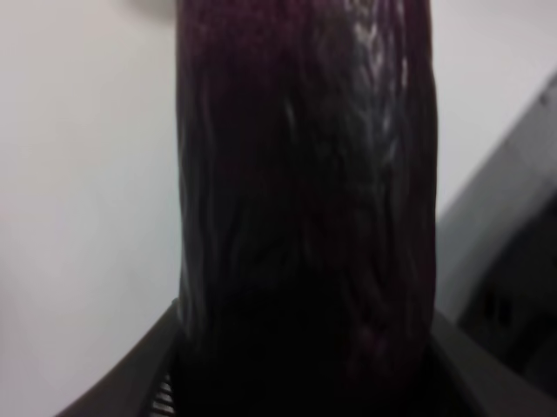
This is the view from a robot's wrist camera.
Query: How much is the distance from the eggplant at (x=305, y=199) to pixel (x=30, y=215)? Roughly is fine.
Result: 219 mm
Query: Where along the depth axis is the eggplant at (x=305, y=199), counting from the camera? Roughly is fine.
Result: 71 mm
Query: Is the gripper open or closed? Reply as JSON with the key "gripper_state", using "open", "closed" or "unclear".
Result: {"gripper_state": "unclear"}
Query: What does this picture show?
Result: It is a blurry close-up of a glossy, very dark purple object, probably an eggplant, in front of a pale surface with parts of a dark gripper at the bottom.
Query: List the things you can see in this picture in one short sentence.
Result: A dark purple, shiny object that looks like an eggplant, dark ridged gripper parts at the bottom edge, a pale surface, and a blurry dark area on the right.
